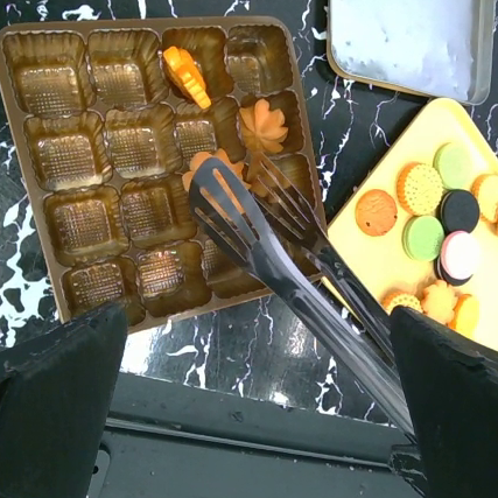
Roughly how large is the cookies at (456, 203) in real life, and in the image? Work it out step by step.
Physical size ≈ 3.9 cm
Edge pixels: (455, 189), (460, 229)
Apparent size = √((460 - 455)² + (229 - 189)²) = 40 px
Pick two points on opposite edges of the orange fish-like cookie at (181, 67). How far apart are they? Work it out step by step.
Physical size ≈ 4.2 cm
Edge pixels: (168, 46), (206, 108)
Apparent size = √((206 - 168)² + (108 - 46)²) = 73 px
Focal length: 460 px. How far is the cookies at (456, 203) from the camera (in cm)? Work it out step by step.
Depth = focal length × physical size / apparent size = 460 × 3.9 / 40 = 44.9 cm
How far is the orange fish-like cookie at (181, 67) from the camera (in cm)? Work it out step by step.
Depth = focal length × physical size / apparent size = 460 × 4.2 / 73 = 26.5 cm
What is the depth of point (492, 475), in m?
0.085
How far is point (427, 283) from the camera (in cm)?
43.5
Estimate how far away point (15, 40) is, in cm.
24.3
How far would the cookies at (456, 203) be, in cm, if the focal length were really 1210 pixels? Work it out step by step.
Depth = focal length × physical size / apparent size = 1210 × 3.9 / 40 = 118.0 cm
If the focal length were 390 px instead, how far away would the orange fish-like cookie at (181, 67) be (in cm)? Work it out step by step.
Depth = focal length × physical size / apparent size = 390 × 4.2 / 73 = 22.4 cm
